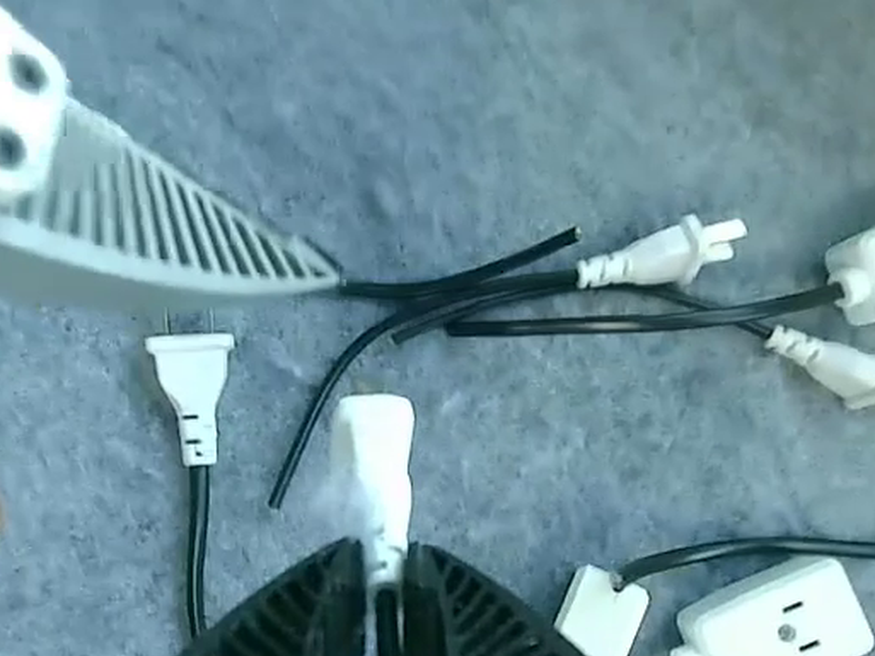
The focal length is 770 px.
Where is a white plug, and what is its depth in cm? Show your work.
Pixel: (862, 379)
Edges: (843, 399), (857, 350)
Size in pixels = sqrt((857 - 843)**2 + (399 - 350)**2) = 51 px
Physical size ~ 1.7 cm
Depth = focal length * physical size / size in pixels = 770 * 1.7 / 51 = 25.7 cm
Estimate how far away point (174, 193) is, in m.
0.118
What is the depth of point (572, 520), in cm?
23.7
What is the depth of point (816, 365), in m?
0.245
